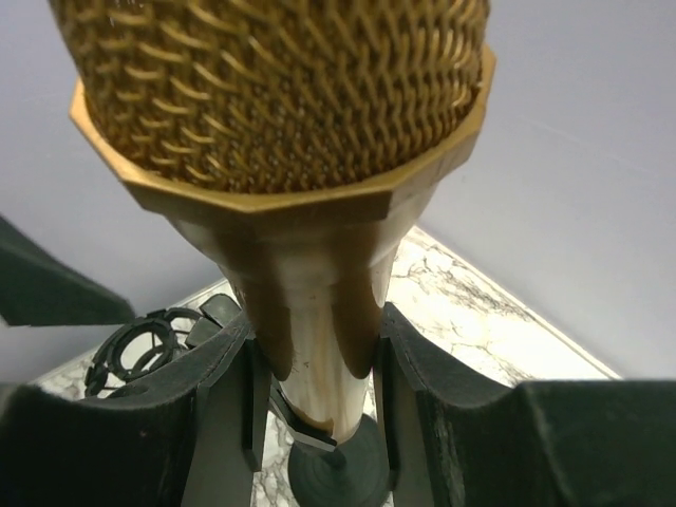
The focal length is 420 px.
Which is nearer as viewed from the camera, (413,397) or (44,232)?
(413,397)

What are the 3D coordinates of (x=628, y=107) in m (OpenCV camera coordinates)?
(0.234, -0.120, 0.332)

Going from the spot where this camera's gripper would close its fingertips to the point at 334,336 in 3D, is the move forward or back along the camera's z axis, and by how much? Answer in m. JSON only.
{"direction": "back", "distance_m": 0.054}

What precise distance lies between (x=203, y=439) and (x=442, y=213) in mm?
580

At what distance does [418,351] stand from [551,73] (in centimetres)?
37.7

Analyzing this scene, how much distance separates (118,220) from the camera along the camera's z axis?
0.52 m

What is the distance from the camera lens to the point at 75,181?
466 mm

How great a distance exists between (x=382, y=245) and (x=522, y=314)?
0.52 metres

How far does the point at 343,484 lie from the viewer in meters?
0.40

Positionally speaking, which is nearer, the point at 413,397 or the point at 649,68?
the point at 413,397

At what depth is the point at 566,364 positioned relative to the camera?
0.48 meters

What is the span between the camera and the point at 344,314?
0.289 feet

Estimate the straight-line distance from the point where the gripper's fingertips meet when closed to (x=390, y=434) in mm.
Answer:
63

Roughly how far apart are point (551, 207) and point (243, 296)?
43.9 cm

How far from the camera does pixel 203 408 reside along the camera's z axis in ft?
0.22

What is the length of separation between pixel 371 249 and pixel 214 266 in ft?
2.01

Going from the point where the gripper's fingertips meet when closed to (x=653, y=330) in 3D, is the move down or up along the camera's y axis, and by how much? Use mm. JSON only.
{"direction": "down", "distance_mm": 55}

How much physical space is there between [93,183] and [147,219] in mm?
81

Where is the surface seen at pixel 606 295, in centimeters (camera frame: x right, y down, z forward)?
(28.3, 4.2, 43.7)

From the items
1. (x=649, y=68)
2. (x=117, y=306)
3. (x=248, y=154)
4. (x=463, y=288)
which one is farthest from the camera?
(x=463, y=288)

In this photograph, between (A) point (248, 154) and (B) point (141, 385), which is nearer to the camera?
(A) point (248, 154)

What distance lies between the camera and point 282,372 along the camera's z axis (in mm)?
115

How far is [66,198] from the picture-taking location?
469 millimetres

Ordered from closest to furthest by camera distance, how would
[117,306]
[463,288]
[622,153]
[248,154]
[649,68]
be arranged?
[248,154], [117,306], [649,68], [622,153], [463,288]

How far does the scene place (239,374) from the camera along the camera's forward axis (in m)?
0.09

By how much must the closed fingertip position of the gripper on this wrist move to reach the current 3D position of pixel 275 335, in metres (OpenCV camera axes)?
(-0.009, -0.001, -0.053)

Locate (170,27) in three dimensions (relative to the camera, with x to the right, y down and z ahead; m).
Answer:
(-0.018, -0.025, 0.044)
